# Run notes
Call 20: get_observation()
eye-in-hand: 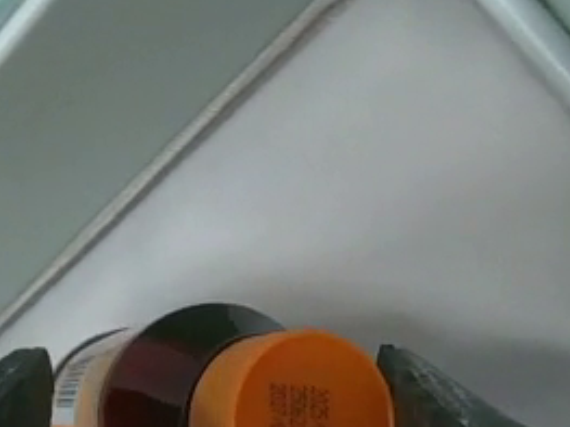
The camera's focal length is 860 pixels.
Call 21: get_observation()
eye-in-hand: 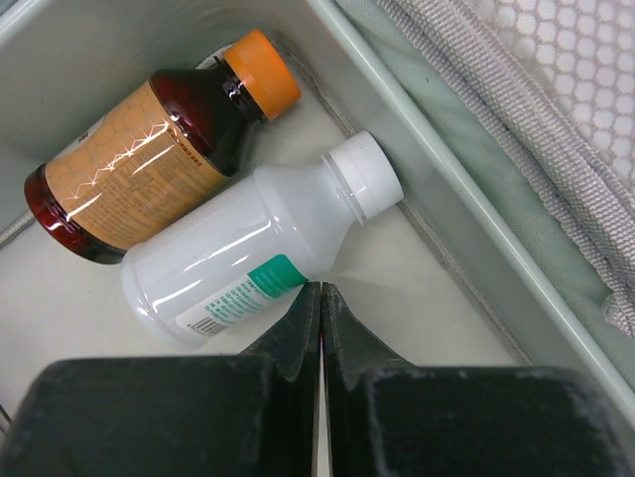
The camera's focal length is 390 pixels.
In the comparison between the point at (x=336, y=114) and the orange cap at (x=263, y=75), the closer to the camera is the orange cap at (x=263, y=75).
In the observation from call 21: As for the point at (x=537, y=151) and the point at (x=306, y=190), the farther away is the point at (x=306, y=190).
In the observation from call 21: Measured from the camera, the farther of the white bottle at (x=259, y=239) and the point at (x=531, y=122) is the white bottle at (x=259, y=239).
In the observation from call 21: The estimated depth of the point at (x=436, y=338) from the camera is 16.8 centimeters.
